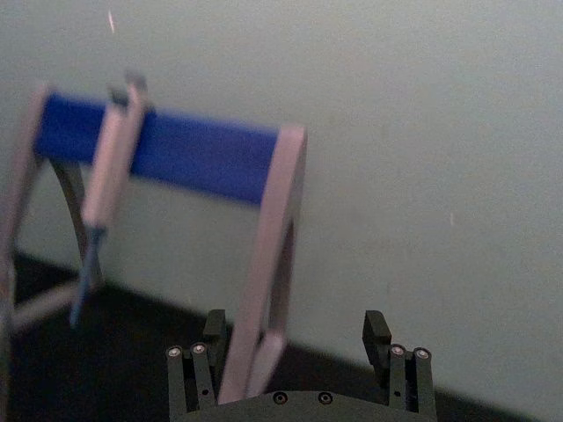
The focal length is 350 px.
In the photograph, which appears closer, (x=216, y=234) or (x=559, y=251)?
(x=559, y=251)

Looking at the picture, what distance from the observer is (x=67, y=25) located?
0.452 metres

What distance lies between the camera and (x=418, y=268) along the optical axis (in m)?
0.391

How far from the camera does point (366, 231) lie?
39.8 cm

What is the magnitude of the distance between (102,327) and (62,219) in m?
0.204

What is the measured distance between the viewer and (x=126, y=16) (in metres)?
0.426

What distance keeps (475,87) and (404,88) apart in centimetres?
6.7

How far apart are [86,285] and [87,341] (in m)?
0.127

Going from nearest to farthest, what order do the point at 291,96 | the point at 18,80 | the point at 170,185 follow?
the point at 170,185
the point at 291,96
the point at 18,80

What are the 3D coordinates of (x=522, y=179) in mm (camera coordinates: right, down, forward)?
(244, -32, 344)

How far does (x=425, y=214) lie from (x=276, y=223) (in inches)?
7.32

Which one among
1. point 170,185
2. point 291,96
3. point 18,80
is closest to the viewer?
point 170,185

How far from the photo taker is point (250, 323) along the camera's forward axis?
289 millimetres

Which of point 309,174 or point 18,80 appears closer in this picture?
point 309,174

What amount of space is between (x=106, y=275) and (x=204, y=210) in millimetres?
201

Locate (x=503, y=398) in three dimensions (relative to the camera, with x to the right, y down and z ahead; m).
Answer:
(0.258, 0.216, 0.394)

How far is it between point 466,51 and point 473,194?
0.467 feet

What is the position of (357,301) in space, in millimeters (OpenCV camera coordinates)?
(95, 110, 419)

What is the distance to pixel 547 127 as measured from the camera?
1.079 ft

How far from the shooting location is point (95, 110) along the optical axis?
1.115 ft

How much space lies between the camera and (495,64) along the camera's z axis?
0.329m

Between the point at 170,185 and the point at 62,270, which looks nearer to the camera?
the point at 170,185

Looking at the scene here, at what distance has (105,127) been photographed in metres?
0.297
